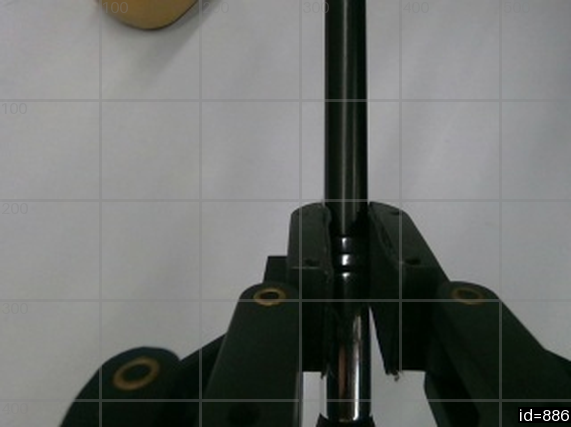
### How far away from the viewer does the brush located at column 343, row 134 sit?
about 89 millimeters

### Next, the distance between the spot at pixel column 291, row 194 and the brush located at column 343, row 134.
about 122 millimeters

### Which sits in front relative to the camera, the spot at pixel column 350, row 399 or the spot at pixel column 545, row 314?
the spot at pixel column 350, row 399

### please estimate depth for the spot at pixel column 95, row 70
about 248 millimeters

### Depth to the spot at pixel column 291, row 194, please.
about 210 millimeters

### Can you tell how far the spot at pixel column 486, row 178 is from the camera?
about 205 millimeters

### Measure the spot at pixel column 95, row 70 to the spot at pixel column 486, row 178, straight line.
about 243 millimeters

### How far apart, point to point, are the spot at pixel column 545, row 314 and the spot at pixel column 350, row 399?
about 147 millimeters

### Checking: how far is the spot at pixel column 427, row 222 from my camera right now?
about 199 millimeters

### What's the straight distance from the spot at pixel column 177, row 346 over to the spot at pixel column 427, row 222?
about 139 millimeters

